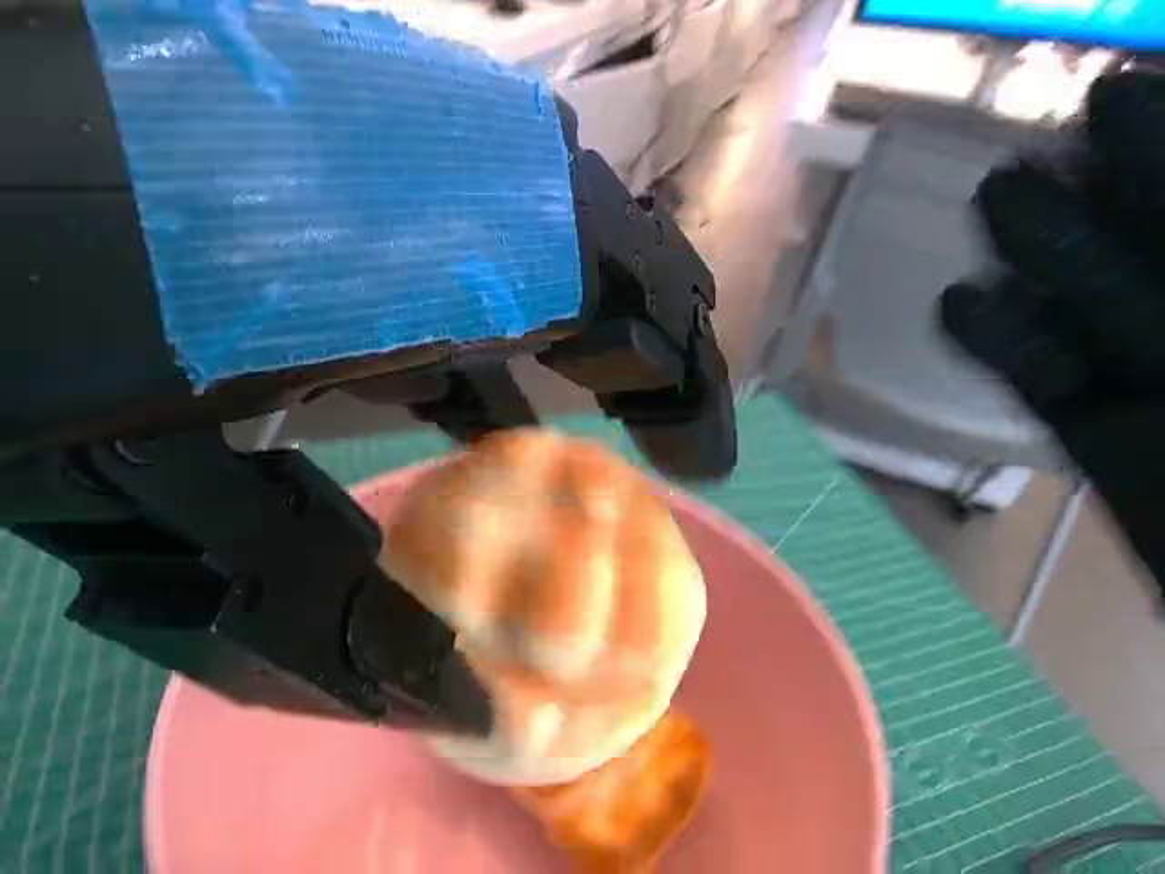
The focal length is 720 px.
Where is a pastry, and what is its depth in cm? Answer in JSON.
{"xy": [628, 809], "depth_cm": 23.2}
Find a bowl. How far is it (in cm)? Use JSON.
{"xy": [801, 712], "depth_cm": 23.9}
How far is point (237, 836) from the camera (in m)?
0.184
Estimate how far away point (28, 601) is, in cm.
31.5
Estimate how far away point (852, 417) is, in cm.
105.8
